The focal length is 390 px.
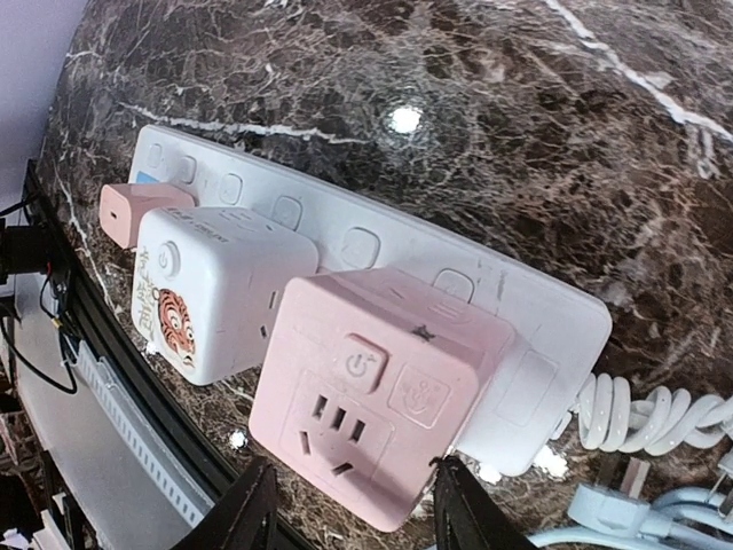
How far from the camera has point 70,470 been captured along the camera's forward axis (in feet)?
1.63

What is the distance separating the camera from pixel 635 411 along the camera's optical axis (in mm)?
120

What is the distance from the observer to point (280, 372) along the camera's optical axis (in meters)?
0.11

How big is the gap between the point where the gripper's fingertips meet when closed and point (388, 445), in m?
0.01

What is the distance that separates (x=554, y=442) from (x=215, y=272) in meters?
0.16

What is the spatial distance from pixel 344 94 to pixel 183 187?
105 mm

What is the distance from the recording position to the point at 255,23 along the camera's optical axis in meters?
0.22

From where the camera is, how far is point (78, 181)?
362 mm

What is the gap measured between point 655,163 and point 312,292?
147 mm

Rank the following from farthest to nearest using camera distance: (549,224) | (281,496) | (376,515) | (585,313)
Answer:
(281,496) → (549,224) → (585,313) → (376,515)

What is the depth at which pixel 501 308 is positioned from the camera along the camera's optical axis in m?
0.13

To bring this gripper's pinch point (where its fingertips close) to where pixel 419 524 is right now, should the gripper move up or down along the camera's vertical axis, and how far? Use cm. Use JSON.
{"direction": "down", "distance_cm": 9.0}

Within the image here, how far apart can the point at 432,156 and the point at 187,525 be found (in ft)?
1.27

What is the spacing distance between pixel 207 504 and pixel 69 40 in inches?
24.63

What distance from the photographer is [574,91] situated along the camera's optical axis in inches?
5.47

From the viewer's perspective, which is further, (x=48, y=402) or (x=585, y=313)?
(x=48, y=402)

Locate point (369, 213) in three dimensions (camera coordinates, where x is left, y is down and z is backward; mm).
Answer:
(-5, -25, -157)

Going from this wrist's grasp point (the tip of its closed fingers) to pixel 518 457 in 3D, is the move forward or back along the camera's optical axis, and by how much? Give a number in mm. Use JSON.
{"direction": "forward", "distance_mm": 35}

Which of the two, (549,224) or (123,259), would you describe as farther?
(123,259)

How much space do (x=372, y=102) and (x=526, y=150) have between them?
0.08 metres

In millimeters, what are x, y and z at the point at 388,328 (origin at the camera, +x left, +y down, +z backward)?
(-8, 13, -95)

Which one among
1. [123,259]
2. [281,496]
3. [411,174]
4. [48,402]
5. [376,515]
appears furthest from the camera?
[48,402]

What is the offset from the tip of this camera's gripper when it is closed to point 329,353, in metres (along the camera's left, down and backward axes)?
(0.007, -0.031, -0.010)

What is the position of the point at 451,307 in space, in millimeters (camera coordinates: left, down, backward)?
(-31, 10, -126)

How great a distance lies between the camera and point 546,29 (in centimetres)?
14.0

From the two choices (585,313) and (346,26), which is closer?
(585,313)

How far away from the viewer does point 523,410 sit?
128 millimetres
